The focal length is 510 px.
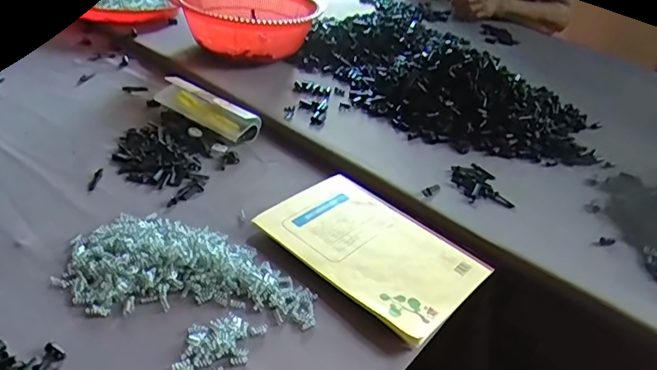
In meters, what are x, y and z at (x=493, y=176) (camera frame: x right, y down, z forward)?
(0.210, -0.011, 0.645)

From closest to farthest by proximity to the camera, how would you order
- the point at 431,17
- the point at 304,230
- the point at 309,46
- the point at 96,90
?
the point at 304,230 < the point at 96,90 < the point at 309,46 < the point at 431,17

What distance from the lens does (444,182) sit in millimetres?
626

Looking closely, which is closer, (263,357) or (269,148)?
(263,357)

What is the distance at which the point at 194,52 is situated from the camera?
34.07 inches

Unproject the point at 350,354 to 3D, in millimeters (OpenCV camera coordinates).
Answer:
(18, 139, 418)

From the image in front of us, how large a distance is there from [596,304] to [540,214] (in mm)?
129

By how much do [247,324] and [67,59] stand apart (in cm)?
62.4

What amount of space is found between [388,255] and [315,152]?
210 millimetres

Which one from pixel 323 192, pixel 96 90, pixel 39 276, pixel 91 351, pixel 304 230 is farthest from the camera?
pixel 96 90

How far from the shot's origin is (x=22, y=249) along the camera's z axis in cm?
46.1

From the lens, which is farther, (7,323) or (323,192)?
(323,192)

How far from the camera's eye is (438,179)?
0.628 metres

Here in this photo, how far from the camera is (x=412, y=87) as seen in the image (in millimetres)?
783

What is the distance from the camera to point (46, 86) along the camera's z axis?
2.463 feet

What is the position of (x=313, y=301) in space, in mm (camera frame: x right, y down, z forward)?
(-14, 104, 453)

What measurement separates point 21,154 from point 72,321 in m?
0.280

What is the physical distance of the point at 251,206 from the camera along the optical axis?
1.821ft

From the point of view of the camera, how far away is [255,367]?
1.288 ft

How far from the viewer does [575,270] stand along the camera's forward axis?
53.9 centimetres

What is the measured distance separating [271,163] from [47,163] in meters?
0.257

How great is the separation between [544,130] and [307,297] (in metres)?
0.490

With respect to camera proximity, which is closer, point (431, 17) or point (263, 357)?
point (263, 357)
